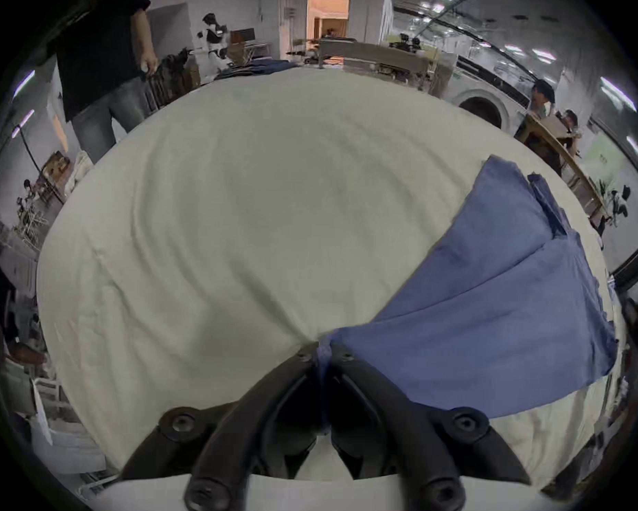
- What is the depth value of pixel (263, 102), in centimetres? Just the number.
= 28.7
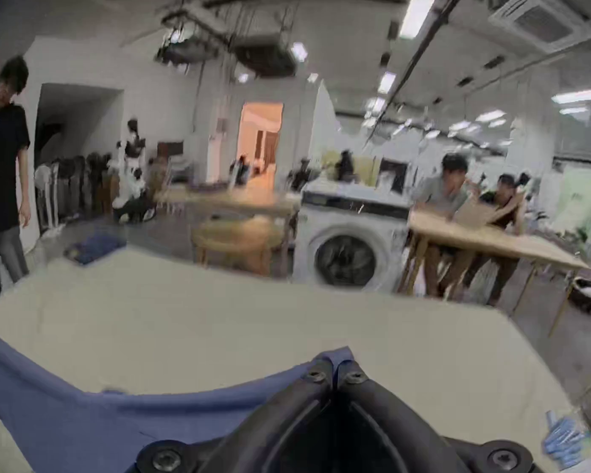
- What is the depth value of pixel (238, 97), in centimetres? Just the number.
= 568.9
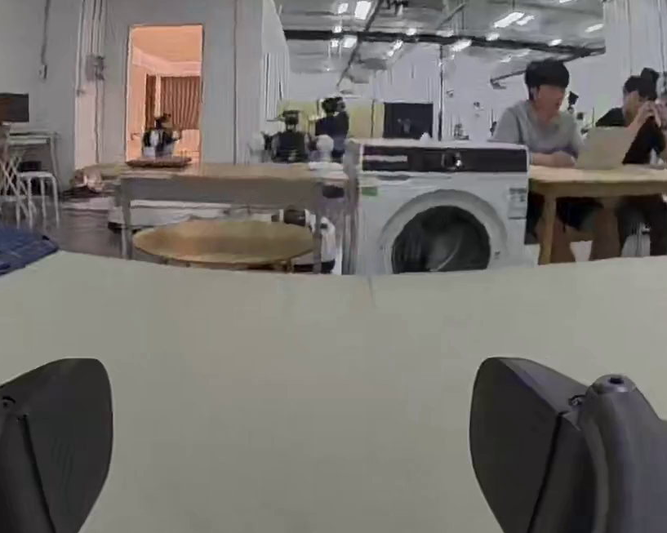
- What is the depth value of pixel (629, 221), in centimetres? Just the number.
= 211.2
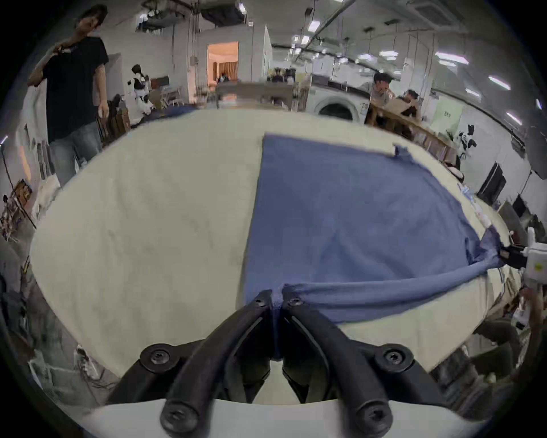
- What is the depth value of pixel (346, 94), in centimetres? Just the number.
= 104.2
